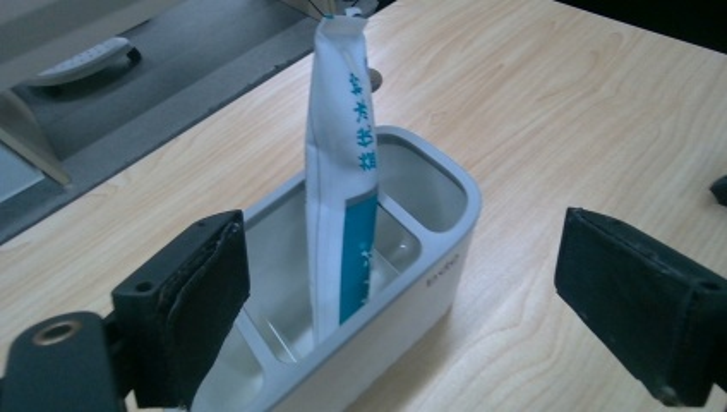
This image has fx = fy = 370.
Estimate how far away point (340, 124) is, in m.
0.141
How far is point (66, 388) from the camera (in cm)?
4.7
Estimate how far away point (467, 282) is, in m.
0.257
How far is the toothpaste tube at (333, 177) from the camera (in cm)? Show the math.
Actual size ≈ 3.2 cm
Opposite edges: (306, 177), (378, 177)
Size in the image = 378 - 306 = 72 px
Depth = focal length * actual size / size in the image = 370 * 3.2 / 72 = 16.4 cm
